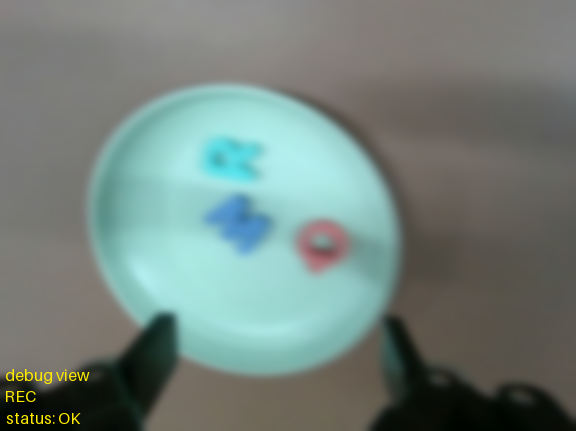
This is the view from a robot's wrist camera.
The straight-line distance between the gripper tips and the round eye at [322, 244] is 4.1 inches.
